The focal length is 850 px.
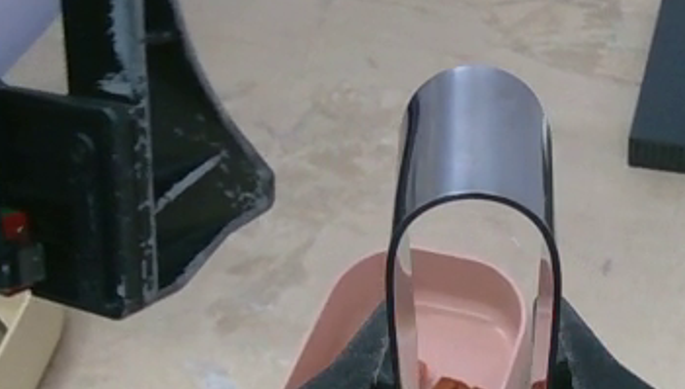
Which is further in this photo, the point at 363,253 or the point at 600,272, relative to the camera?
the point at 363,253

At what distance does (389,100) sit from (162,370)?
22.5 cm

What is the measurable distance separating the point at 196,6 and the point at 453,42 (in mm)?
219

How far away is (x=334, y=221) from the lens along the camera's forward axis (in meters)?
0.512

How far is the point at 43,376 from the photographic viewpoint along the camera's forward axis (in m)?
0.488

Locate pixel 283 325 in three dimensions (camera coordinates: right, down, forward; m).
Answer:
(-0.030, 0.071, 0.472)

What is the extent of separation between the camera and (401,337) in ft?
0.402

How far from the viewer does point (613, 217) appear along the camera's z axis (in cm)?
46.5

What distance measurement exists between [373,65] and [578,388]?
0.516 m

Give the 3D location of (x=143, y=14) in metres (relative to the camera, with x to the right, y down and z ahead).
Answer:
(-0.041, -0.038, 0.189)

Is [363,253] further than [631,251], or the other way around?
[363,253]

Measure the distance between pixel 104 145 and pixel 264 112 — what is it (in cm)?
40.3

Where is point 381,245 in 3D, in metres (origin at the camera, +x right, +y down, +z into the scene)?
(0.024, 0.029, 0.491)

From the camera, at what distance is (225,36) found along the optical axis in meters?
0.660

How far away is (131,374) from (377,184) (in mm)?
174

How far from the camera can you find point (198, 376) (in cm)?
46.3

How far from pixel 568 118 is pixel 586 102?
0.018 metres

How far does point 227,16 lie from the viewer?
0.676 metres

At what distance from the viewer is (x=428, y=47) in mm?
600

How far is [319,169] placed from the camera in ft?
1.784
